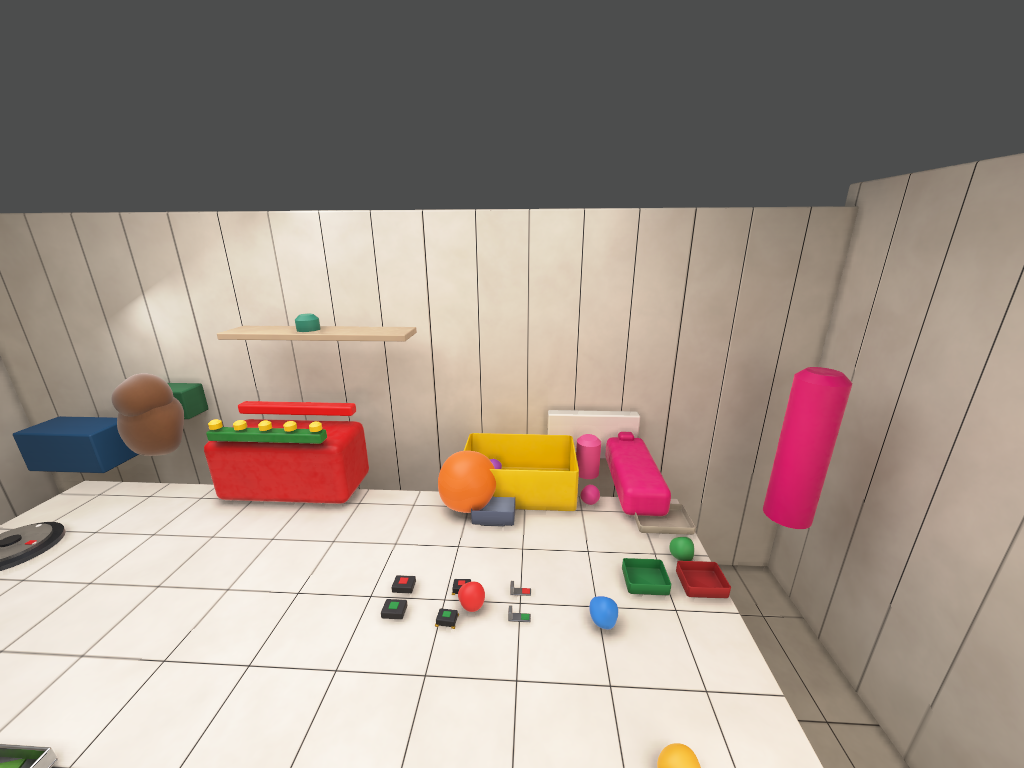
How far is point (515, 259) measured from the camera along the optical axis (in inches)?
76.92

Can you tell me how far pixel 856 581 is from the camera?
5.836ft

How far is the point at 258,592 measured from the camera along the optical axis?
1.382m

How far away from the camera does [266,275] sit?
204.8 cm

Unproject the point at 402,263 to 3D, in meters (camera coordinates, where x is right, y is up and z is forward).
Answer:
(-0.534, 0.588, 1.990)

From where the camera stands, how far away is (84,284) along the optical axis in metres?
2.118

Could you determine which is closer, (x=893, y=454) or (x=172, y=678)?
(x=172, y=678)

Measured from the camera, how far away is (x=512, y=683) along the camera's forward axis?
1095 mm

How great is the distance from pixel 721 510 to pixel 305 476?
2.202m

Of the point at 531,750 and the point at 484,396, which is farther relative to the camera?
the point at 484,396

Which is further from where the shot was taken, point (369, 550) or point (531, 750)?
point (369, 550)

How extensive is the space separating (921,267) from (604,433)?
1395 mm

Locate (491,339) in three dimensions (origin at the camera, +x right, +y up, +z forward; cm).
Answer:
(-10.5, 22.8, 209.0)

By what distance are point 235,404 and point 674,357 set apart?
94.69 inches

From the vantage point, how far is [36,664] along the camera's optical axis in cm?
114.9

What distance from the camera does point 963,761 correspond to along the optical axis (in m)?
1.330

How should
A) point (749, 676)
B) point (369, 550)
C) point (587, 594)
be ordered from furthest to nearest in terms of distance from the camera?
point (369, 550) > point (587, 594) > point (749, 676)

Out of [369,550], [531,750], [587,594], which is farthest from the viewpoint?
[369,550]

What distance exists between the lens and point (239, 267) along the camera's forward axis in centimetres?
204.2

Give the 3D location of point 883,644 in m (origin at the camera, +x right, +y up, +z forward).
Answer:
(1.491, -1.046, 1.638)

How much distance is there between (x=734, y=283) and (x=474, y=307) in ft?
4.099

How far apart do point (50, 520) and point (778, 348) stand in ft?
11.123

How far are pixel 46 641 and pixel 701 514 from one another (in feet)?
8.972
